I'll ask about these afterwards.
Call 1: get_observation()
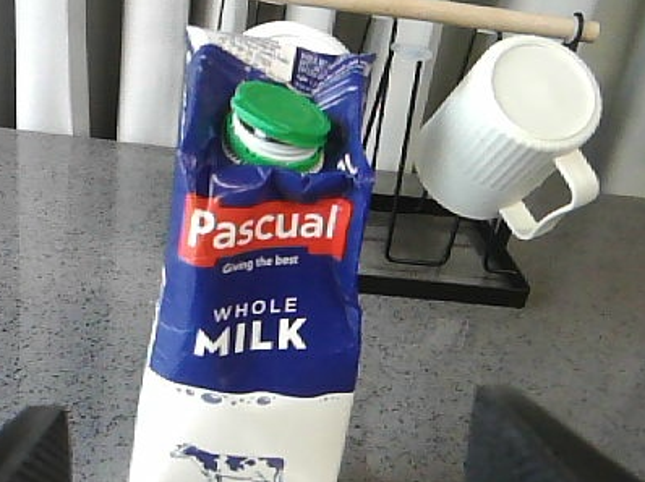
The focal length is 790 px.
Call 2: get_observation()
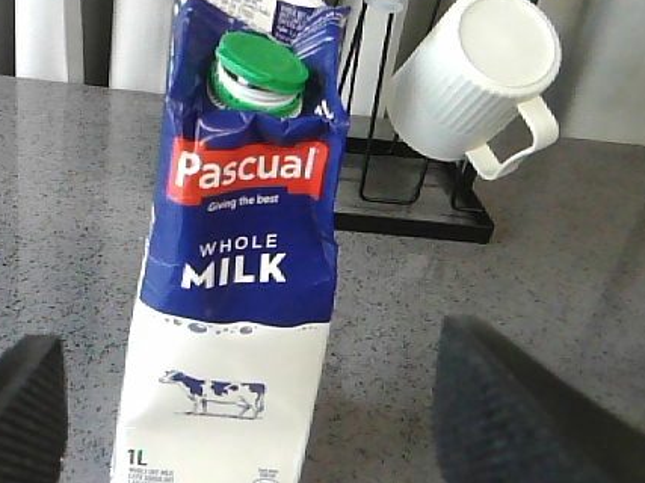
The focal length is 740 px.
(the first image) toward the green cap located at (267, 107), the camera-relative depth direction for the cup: closer
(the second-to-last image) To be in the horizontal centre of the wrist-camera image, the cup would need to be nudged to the left.
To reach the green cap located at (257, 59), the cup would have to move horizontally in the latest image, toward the left.
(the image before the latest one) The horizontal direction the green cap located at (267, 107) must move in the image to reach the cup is right.
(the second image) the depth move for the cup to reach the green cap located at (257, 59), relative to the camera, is closer
